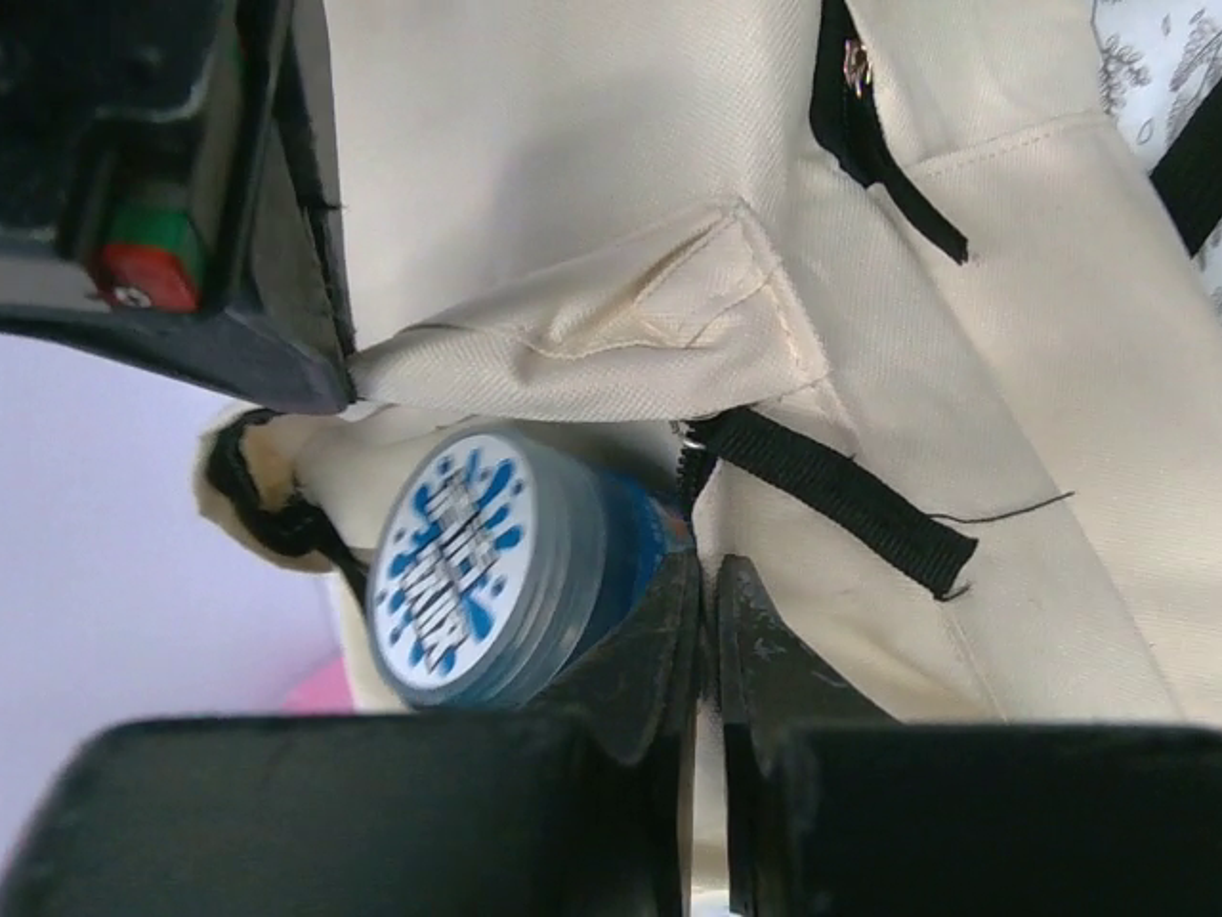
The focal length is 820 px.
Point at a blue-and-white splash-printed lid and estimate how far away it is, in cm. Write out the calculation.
Location: (476, 566)
Endpoints: (385, 679), (597, 467)
Apparent size = sqrt((597 - 385)^2 + (679 - 467)^2) = 300 px
Actual size: about 6.6 cm
Depth = focal length * actual size / apparent size = 820 * 6.6 / 300 = 18.0 cm
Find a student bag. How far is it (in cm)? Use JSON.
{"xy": [1096, 476], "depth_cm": 17.2}
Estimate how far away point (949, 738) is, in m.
0.033
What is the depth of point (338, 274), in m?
0.125
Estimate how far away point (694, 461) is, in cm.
14.9
